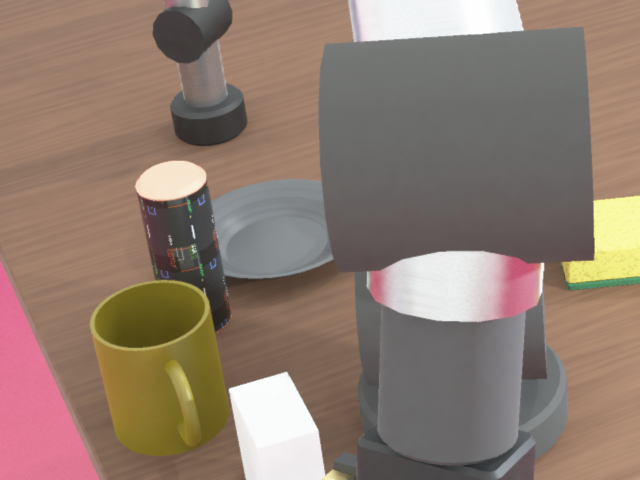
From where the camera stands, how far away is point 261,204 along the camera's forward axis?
1.41 meters

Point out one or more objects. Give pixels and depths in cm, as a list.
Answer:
- can (184, 232): 121.3 cm
- mug (163, 378): 112.0 cm

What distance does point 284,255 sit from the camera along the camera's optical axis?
1348mm

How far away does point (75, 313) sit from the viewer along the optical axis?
1.32 metres

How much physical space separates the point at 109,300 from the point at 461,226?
1.579 ft

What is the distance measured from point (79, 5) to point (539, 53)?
1.18 meters

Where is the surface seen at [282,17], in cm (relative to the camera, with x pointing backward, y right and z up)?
(-174.8, -4.0, 23.6)

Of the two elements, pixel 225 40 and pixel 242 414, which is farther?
pixel 225 40

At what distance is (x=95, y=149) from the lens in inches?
61.00

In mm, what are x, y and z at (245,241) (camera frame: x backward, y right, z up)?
(-1373, -62, -1)

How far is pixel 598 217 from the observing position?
1281 millimetres

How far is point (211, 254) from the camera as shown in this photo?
1.24m

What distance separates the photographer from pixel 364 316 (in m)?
1.05

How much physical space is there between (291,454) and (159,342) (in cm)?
20.0

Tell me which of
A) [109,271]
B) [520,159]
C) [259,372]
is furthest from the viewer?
[109,271]

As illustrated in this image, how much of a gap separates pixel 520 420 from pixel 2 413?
1740 millimetres

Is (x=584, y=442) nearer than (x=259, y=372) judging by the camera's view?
Yes

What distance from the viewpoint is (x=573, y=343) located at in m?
1.21
